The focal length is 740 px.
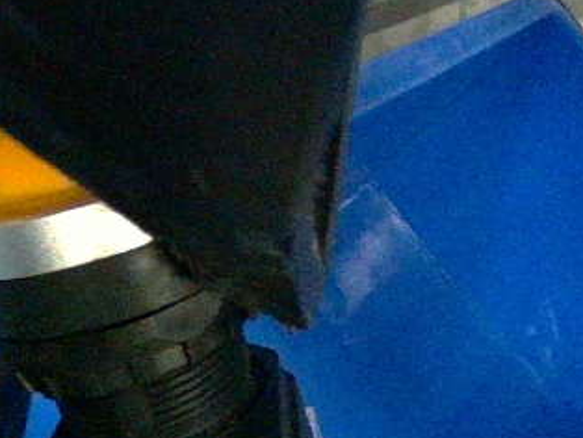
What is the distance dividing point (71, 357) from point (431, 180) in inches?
17.71

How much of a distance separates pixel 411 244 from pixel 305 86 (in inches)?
18.92

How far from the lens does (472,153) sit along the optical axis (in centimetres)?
48.0

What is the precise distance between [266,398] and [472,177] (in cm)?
42.7

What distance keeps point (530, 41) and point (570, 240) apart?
12.8 cm

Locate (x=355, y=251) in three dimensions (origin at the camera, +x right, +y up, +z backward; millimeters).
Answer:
(41, -21, -475)

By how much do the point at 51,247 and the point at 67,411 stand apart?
1.9 cm

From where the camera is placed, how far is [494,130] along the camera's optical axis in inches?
18.45

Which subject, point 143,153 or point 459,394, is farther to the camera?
point 459,394

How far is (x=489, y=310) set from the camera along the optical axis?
0.517 m

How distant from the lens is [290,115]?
4.4 cm

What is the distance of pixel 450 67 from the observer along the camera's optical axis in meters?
0.327

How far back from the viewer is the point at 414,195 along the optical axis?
509 mm

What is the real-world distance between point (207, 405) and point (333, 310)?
368 millimetres

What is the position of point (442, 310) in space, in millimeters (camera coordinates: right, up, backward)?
(101, -61, -499)

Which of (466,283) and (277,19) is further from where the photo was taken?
(466,283)

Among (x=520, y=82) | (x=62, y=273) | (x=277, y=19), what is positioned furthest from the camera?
(x=520, y=82)

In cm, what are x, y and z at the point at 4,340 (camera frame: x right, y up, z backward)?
(-2.7, -1.2, -7.0)

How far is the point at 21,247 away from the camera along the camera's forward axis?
2.51 inches

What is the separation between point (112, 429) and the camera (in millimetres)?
71

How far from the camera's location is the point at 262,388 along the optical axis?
3.17 inches

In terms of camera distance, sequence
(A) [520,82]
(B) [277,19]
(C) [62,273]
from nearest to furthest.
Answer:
(B) [277,19], (C) [62,273], (A) [520,82]

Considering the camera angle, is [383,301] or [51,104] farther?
[383,301]
